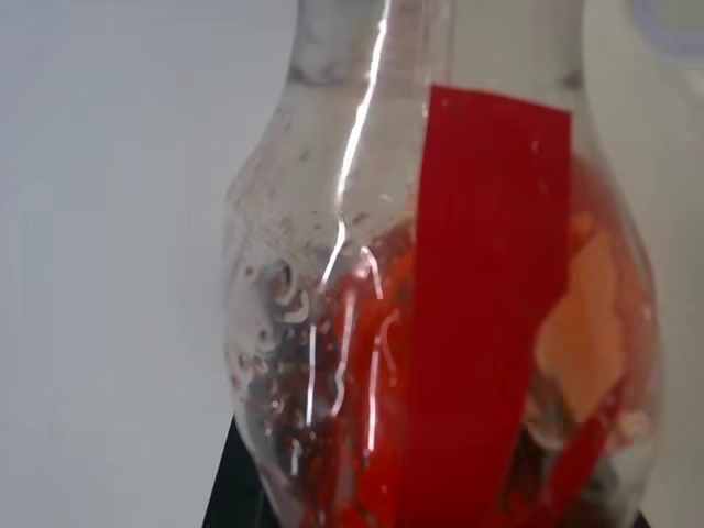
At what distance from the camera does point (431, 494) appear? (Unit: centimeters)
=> 5.8 cm.
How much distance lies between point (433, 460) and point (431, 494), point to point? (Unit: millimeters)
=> 7 mm.
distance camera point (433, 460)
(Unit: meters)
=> 0.064 m.
